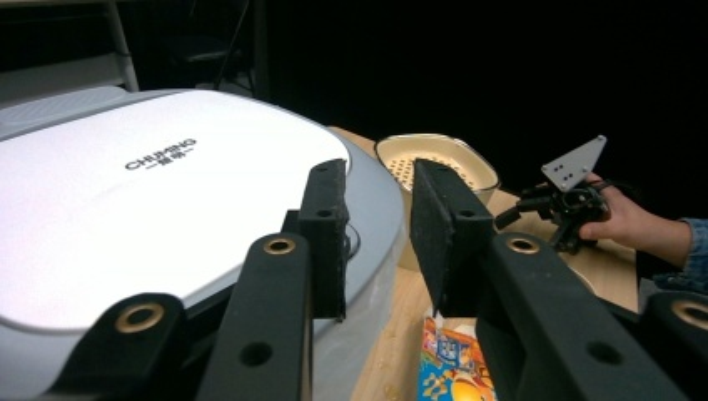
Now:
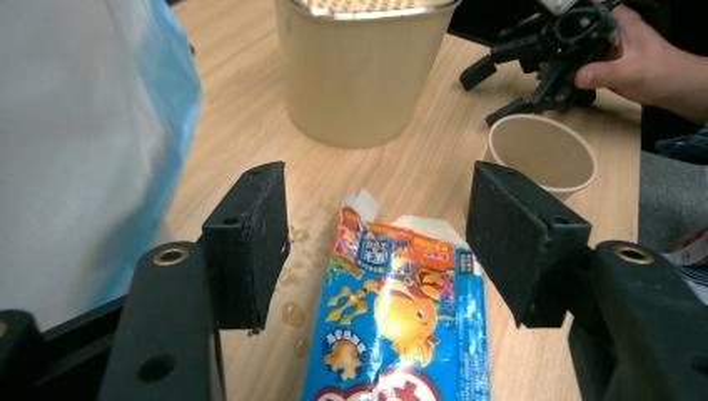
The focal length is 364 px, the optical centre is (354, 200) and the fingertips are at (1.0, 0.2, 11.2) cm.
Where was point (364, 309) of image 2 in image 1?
[445, 391]
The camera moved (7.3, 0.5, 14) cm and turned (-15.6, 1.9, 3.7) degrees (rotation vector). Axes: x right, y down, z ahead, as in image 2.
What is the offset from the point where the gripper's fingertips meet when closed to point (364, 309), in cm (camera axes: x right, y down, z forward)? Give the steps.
Match in image 1: (445, 391)
Lens distortion: small
Without the rotation = (445, 391) rotated by (15.6, -1.9, -3.7) degrees = (432, 272)
Shift in x = 432 − 364 = 68 px
Pixels from centre = 432 − 354 = 78 px
Depth = (focal length × move right − pixels from centre × move ahead) ÷ shift = (364 × 7.3 − 78 × 14) ÷ 68 = (2657.2 − 1092) ÷ 68 = 1565.2 ÷ 68 = 23.0 cm
Right of the camera = (x − centre x) × depth ÷ focal length = (364 − 354) × 23.0 ÷ 364 = 0.6 cm
Down from the camera = (y − centre y) × depth ÷ focal length = (309 − 200) × 23.0 ÷ 364 = 6.9 cm
From the fingertips = (right, down, depth) − fingertips = (0.6, 6.9, 23.0) − (1.0, 0.2, 11.2) = (-0.4, 6.7, 11.8) cm
Would closing now pinch that exact spot? no
